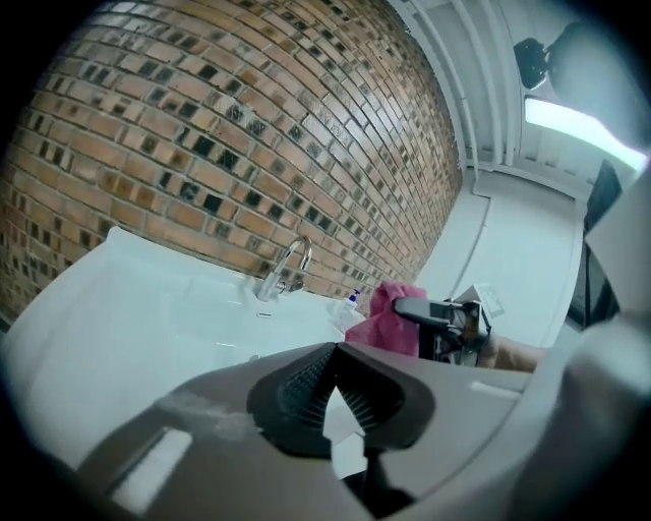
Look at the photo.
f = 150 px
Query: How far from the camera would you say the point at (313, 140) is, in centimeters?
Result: 42.3 centimeters
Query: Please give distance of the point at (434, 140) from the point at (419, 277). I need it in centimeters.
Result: 119.6 centimeters
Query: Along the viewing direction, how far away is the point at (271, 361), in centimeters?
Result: 7.1 centimeters
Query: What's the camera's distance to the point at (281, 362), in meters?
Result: 0.070 meters
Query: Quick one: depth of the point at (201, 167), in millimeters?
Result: 295 millimeters
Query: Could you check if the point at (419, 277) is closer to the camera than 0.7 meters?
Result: no
